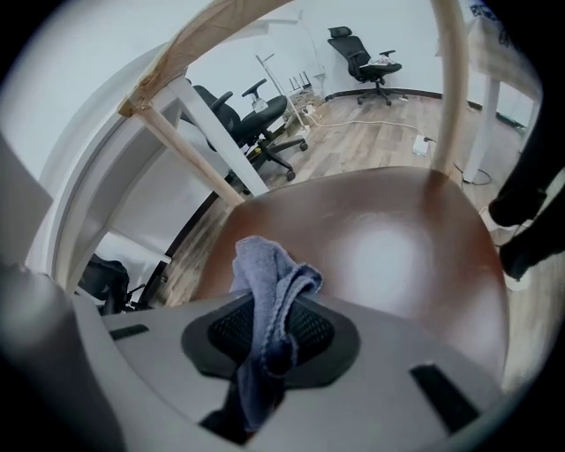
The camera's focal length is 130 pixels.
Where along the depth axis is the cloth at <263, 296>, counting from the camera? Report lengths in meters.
Around 0.08 meters.
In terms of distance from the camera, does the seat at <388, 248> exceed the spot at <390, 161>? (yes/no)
No
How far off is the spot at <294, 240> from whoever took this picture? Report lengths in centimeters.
The spot at <294, 240> sits about 15 centimeters away.
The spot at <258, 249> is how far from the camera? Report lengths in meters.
0.10 meters or so.
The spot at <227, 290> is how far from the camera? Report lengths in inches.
Its depth is about 6 inches.
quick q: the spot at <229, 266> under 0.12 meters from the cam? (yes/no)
No
